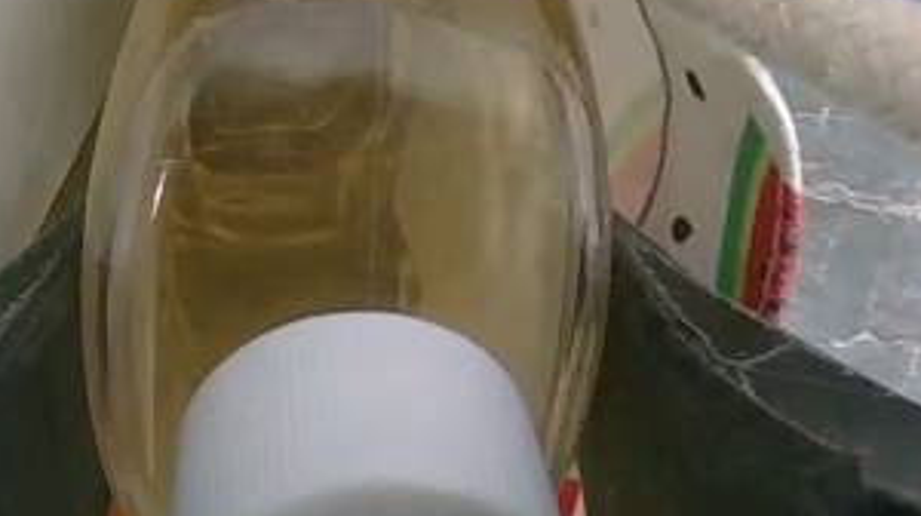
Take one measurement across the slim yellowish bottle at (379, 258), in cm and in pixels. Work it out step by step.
Actual size ≈ 5.2 cm
Endpoints: (87, 258), (606, 258)
Apparent size = 606 - 87 = 519 px
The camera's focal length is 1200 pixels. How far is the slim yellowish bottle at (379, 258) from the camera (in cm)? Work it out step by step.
Depth = focal length × actual size / apparent size = 1200 × 5.2 / 519 = 12.0 cm
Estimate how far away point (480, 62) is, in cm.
12.2
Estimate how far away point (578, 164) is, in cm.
12.4
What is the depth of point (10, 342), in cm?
9.9
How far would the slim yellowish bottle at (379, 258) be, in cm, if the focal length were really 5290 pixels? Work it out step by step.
Depth = focal length × actual size / apparent size = 5290 × 5.2 / 519 = 53.0 cm
